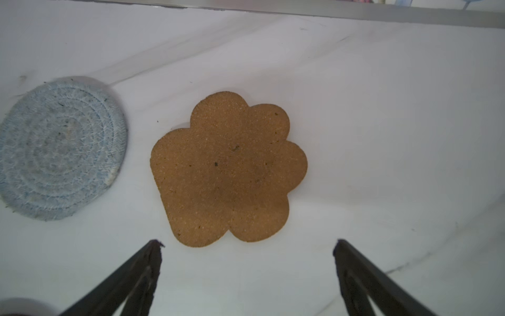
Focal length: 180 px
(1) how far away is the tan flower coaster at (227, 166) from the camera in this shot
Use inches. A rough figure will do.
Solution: Approximately 6 inches
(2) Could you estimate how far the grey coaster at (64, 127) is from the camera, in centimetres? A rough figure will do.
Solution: Approximately 14 centimetres
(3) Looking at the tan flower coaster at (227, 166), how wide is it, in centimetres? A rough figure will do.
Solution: Approximately 12 centimetres
